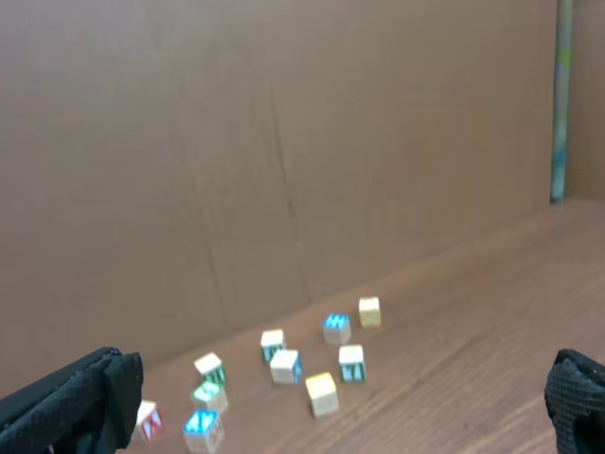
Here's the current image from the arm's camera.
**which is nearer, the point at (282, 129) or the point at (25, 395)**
point at (25, 395)

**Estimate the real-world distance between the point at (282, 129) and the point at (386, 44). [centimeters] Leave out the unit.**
23.4

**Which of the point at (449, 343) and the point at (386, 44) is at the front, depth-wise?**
point at (449, 343)

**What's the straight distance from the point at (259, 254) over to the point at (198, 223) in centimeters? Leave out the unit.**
10.9

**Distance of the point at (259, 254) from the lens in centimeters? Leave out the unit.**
66.5

